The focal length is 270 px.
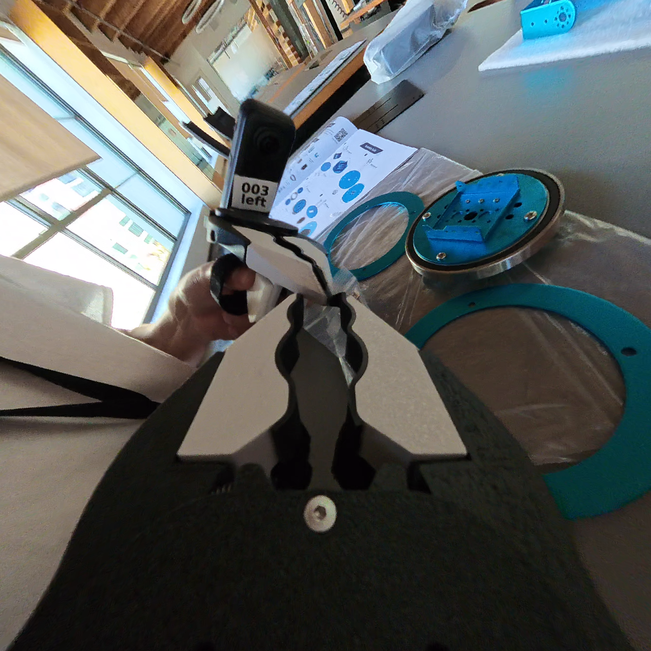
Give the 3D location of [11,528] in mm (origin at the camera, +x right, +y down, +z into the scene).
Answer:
(-151, 98, 131)

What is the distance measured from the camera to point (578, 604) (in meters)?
0.043

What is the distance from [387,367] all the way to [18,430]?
22.0 cm

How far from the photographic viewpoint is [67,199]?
96.84 inches

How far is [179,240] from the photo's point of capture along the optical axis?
3.485 metres

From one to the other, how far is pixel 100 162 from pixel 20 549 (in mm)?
4571

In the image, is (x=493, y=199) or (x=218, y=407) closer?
(x=218, y=407)

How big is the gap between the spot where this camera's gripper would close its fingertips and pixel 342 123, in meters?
0.492

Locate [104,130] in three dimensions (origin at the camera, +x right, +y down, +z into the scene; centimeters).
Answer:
(-288.2, -254.6, 356.3)

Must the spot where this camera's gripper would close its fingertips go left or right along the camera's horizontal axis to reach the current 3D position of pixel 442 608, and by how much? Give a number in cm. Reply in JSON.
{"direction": "right", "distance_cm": 1.8}

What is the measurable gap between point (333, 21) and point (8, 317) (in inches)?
202.56

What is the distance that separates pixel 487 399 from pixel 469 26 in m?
0.614

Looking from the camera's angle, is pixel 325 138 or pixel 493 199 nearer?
pixel 493 199

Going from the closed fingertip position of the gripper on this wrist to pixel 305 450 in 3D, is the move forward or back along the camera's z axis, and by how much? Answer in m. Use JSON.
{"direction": "forward", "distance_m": 0.036}

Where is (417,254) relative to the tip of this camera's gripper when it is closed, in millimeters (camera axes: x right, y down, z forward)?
(69, -37, 49)

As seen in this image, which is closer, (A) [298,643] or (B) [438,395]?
(A) [298,643]

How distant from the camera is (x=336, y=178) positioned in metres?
0.419

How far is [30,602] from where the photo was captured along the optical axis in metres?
0.122

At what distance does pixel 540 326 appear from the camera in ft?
0.468

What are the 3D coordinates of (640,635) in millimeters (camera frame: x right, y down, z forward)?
(94, 93, 81)

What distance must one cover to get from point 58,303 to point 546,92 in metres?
0.469

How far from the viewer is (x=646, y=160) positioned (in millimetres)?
156

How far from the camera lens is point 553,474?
4.30 inches

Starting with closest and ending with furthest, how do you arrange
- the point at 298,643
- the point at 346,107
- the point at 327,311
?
the point at 298,643 → the point at 327,311 → the point at 346,107

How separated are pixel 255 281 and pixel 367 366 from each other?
12.5 centimetres

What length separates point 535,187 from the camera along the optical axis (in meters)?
0.168

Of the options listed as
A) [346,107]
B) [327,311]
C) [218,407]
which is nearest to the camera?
[218,407]
